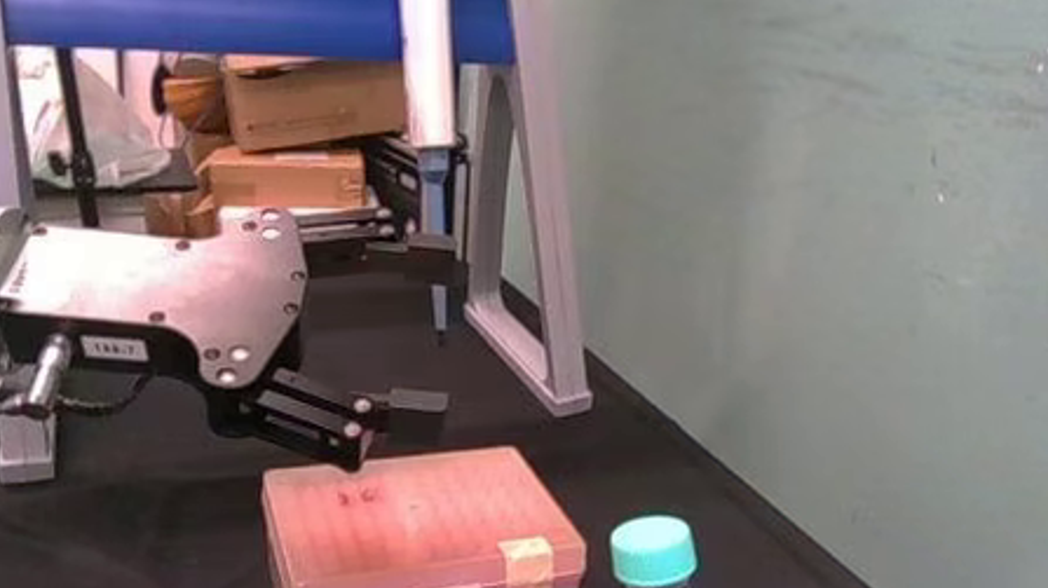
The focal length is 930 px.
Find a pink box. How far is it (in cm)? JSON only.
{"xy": [378, 547], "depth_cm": 35.1}
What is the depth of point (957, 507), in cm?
81.8
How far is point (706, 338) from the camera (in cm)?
114.2
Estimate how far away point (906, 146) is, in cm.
82.1
